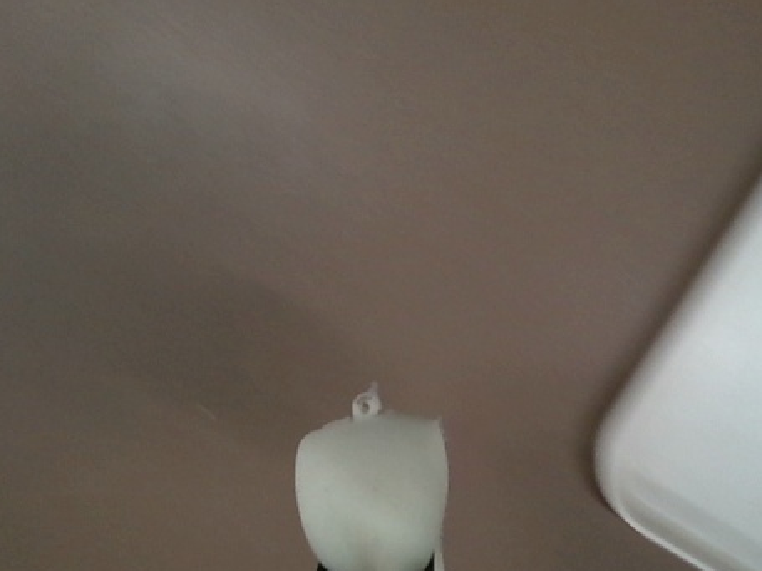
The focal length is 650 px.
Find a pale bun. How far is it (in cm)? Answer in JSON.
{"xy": [372, 498], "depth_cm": 13.6}
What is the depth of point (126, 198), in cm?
27.5
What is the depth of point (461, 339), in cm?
26.9
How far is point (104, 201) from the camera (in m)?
0.276
